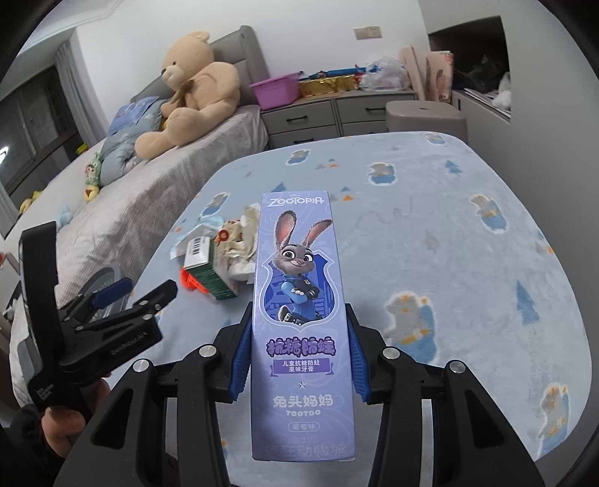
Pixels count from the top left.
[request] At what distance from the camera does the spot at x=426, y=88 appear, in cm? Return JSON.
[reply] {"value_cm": 90.7}
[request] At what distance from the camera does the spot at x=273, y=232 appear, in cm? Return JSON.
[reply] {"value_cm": 12.7}
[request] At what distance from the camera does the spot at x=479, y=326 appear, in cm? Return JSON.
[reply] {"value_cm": 16.5}
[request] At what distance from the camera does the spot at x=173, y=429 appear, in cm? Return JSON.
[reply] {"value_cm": 16.1}
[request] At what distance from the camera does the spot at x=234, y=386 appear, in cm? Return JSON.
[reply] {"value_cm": 6.7}
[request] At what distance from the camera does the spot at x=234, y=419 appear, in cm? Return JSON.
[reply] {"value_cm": 16.9}
